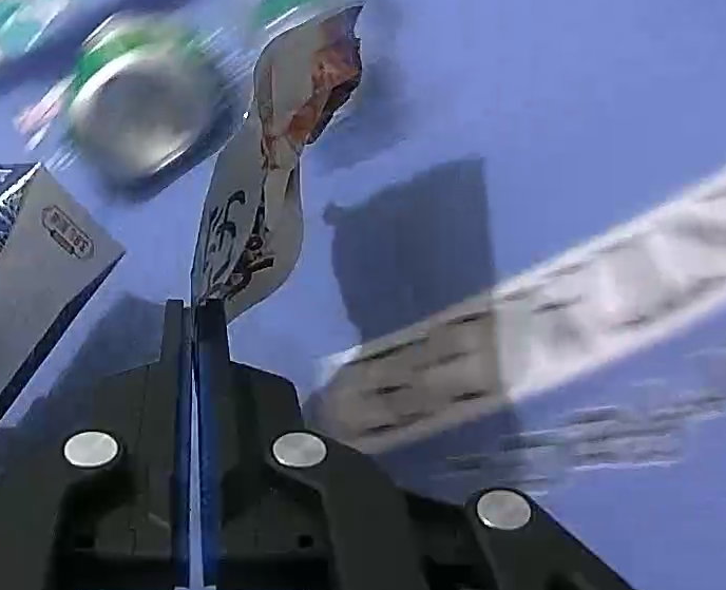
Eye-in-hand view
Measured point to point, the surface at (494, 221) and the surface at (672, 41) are 9.5 cm apart.
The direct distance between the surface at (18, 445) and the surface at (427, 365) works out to 16.5 cm.
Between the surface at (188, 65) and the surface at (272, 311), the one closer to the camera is the surface at (272, 311).
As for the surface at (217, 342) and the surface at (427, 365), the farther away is the surface at (427, 365).
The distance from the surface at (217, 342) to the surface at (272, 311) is 10.7 cm.
